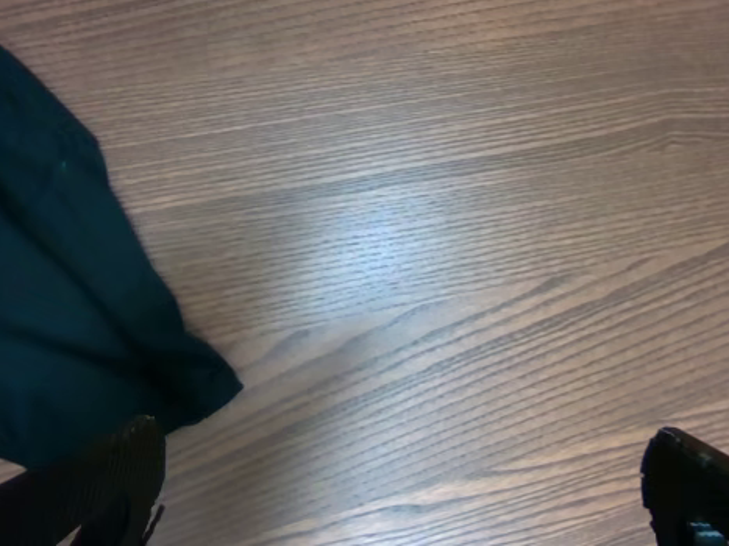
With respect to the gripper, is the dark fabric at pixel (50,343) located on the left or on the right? left
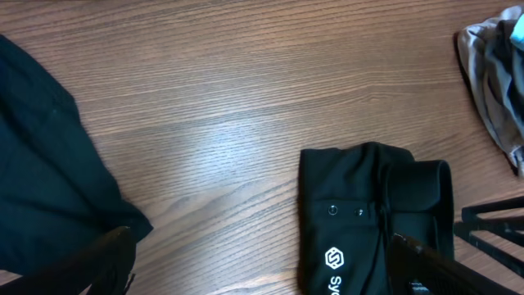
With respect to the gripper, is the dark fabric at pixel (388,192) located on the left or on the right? right
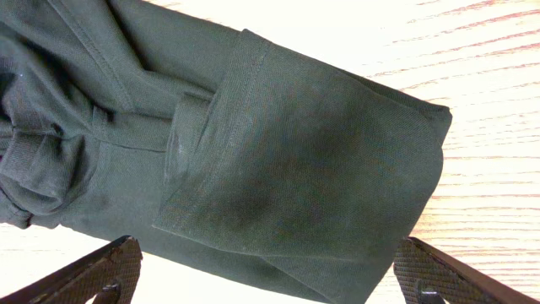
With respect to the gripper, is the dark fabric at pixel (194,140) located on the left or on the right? left
